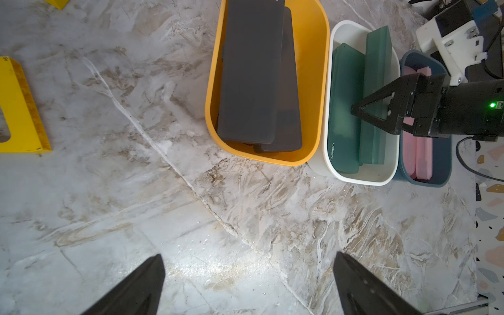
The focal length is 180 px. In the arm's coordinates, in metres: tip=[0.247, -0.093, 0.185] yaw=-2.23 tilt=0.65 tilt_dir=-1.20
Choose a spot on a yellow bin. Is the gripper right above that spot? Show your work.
Yellow bin: pixel (310, 23)
Spot straight below the gripper: (205, 211)
Offset right in the picture ≈ 0.155 m
Offset up in the picture ≈ 0.275 m
Picture right, in the arm's axes = (cos(yaw), sin(yaw)) = (cos(-2.23), sin(-2.23)) = (-0.612, -0.790)
Picture up, in the arm's axes = (-sin(yaw), cos(yaw)) = (0.790, -0.612)
Move = offset right × picture right + offset up × picture up = 0.155 × (-0.612, -0.790) + 0.275 × (0.790, -0.612) = (0.122, -0.291) m
Target = tip + move = (0.247, -0.093) + (0.122, -0.291) = (0.369, -0.384) m
Distance to move = √(0.122² + (-0.291)²) = 0.316 m
Lined up (within 0.02 m)? 0.316 ≥ 0.02, so no
